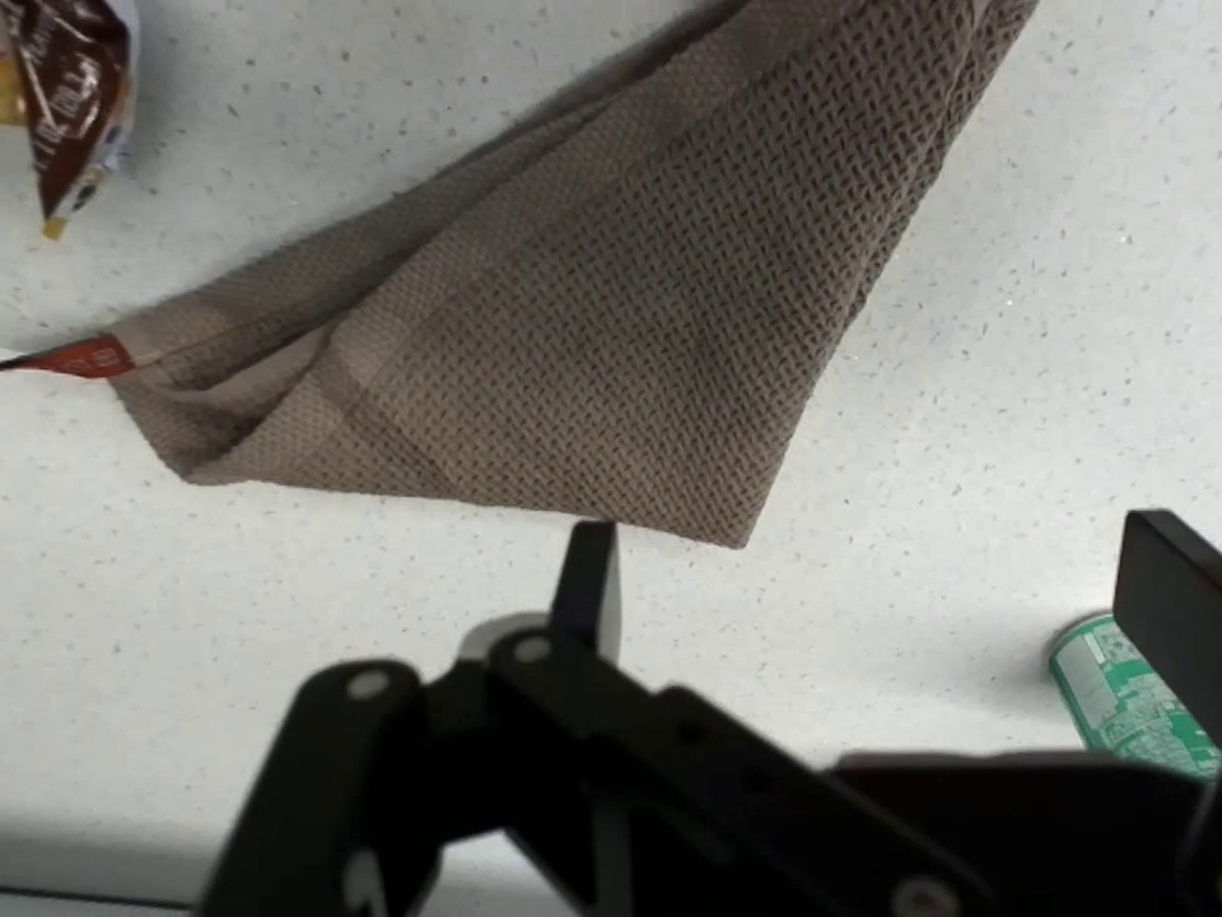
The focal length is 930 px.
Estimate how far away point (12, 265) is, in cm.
29.3
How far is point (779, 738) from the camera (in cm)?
48.8
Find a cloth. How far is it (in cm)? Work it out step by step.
Pixel: (637, 317)
Edge pixels: (504, 132), (718, 545)
Span in pixels = √((718 − 504)² + (545 − 132)²) = 465 px
Physical span ≈ 16.4 cm
Distance = focal length × physical span / span in pixels = 930 × 16.4 / 465 = 32.8 cm
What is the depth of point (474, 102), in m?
0.273
